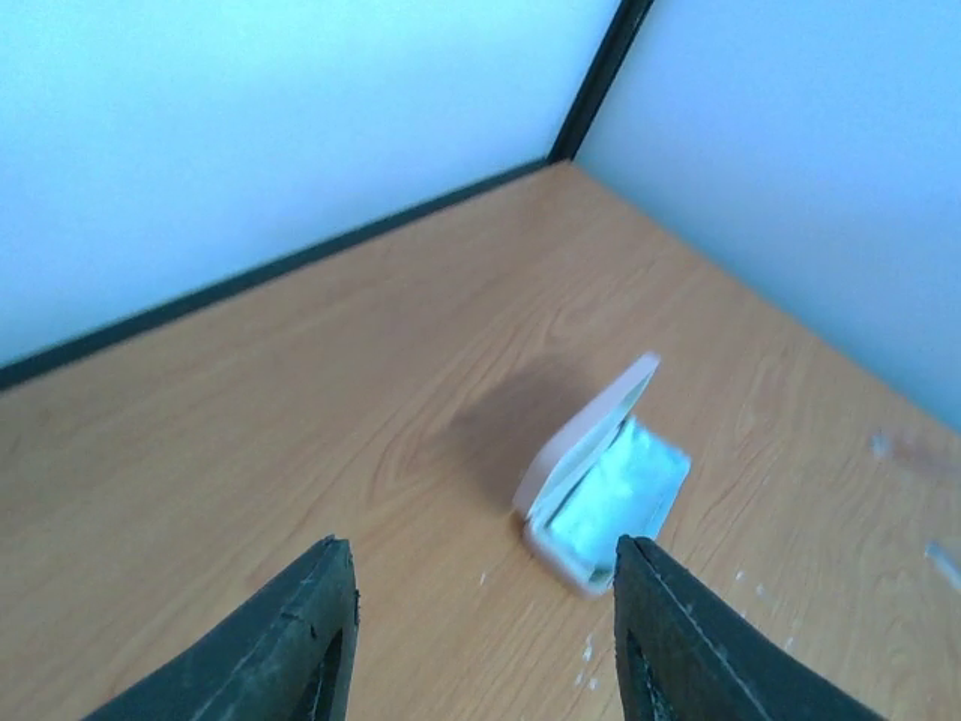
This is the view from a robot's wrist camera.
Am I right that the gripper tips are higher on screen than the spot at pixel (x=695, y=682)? yes
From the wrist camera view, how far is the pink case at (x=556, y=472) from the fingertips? 28.9cm
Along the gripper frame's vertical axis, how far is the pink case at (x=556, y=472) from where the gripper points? down: 15.1cm
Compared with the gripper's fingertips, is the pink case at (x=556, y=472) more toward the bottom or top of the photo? top
